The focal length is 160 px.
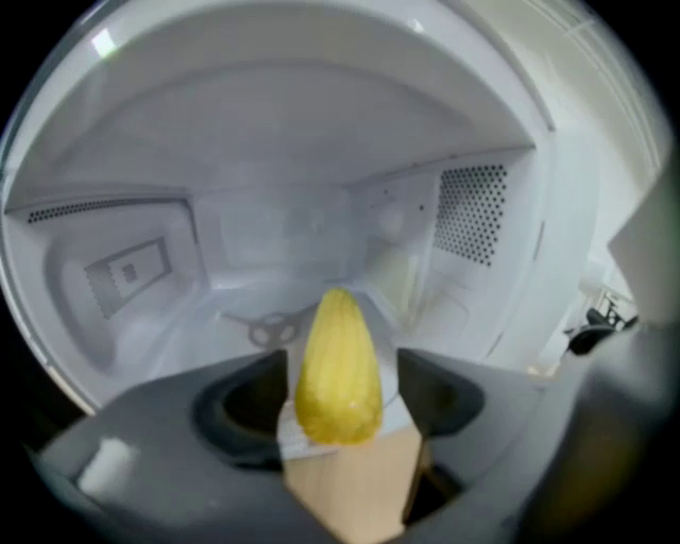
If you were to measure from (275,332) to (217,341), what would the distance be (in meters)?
0.071

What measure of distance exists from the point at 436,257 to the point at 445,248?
1.2 centimetres

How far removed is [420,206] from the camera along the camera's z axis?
126 mm

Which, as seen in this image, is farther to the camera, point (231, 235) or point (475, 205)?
point (231, 235)

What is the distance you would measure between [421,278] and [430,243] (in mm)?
33

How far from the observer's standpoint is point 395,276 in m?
0.173

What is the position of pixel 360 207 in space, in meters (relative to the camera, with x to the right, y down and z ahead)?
(0.031, -0.103, 0.246)

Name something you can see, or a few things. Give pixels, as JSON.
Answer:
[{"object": "yellow corn", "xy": [335, 351]}]

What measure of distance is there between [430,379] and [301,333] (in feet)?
0.501

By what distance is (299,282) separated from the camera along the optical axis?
278mm

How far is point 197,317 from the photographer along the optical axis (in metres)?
0.177

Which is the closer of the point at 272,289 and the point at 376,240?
the point at 376,240

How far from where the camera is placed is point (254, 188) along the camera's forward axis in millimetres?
222

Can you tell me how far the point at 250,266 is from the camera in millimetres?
267

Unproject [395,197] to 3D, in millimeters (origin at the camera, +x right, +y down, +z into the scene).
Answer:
(58, -81, 158)

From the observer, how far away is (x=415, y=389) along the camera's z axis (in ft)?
0.203

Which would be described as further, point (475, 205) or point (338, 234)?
point (338, 234)

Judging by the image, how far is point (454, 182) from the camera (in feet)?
0.288
